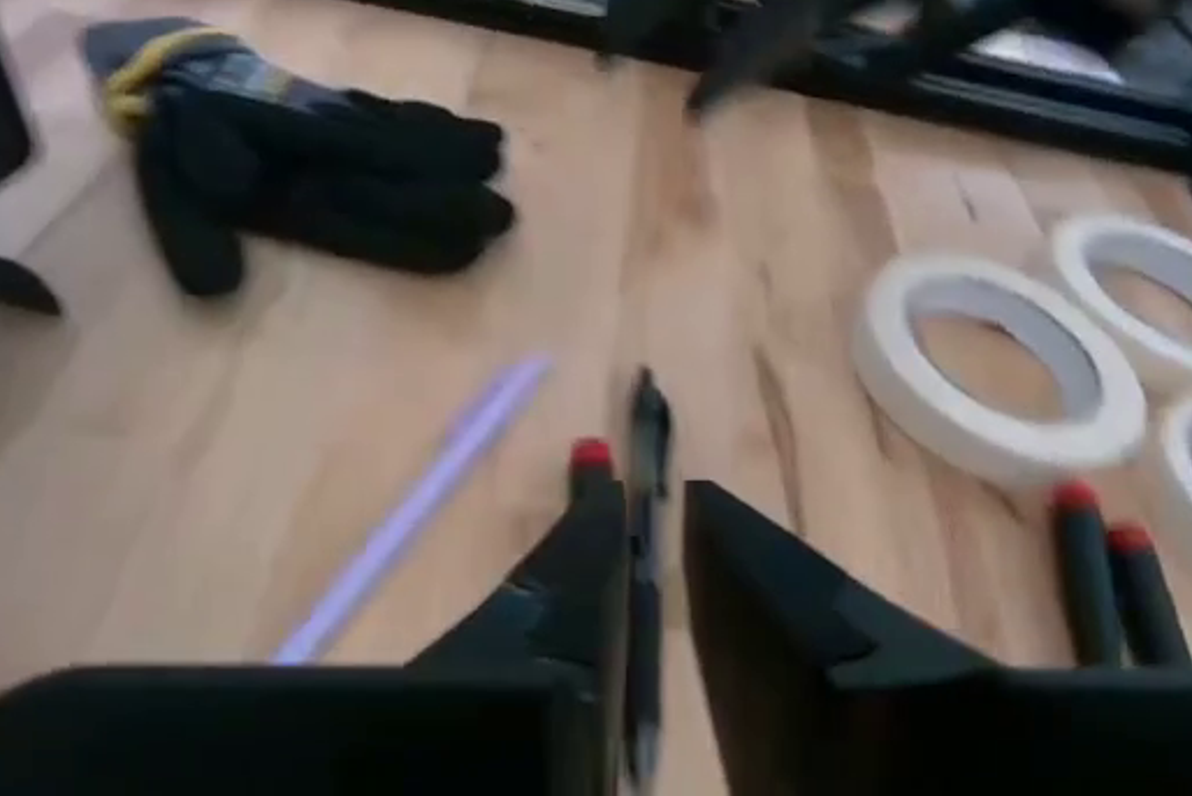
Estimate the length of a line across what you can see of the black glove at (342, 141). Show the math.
True size: about 14.1 cm
Endpoints: (137, 162), (497, 126)
Size in pixels = sqrt((497 - 137)^2 + (162 - 126)^2) = 362 px
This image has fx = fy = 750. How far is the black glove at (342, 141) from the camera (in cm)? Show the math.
Distance = focal length * true size / size in pixels = 750 * 14.1 / 362 = 29.2 cm
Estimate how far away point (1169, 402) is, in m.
0.31
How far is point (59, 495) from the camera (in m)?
0.21
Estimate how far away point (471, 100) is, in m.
0.39
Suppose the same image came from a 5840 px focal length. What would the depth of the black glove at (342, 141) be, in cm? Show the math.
Distance = focal length * true size / size in pixels = 5840 * 14.1 / 362 = 227.5 cm
